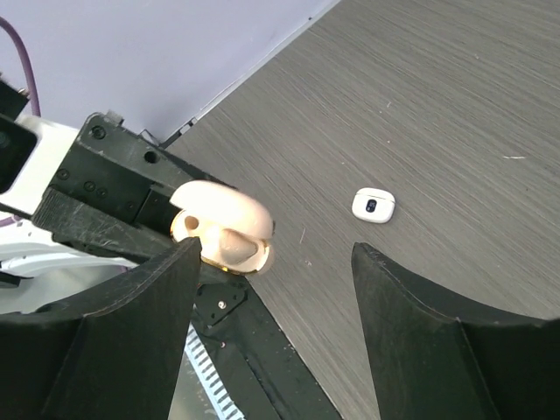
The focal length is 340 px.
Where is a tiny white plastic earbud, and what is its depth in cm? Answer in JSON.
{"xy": [232, 223], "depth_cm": 15.7}
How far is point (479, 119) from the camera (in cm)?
46.6
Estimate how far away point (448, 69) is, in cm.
51.1
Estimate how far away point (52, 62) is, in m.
0.500
